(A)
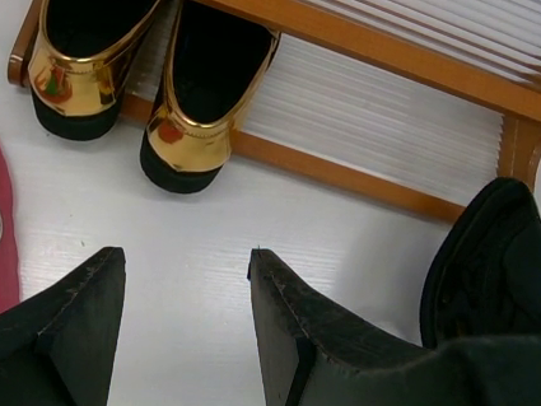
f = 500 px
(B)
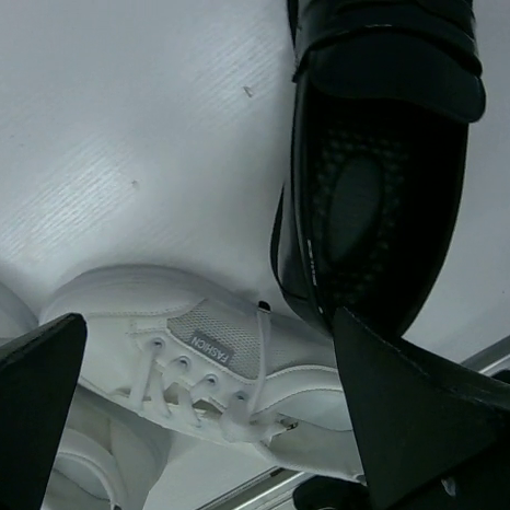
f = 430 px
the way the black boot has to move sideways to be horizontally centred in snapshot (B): left.
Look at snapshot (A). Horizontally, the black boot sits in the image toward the right.
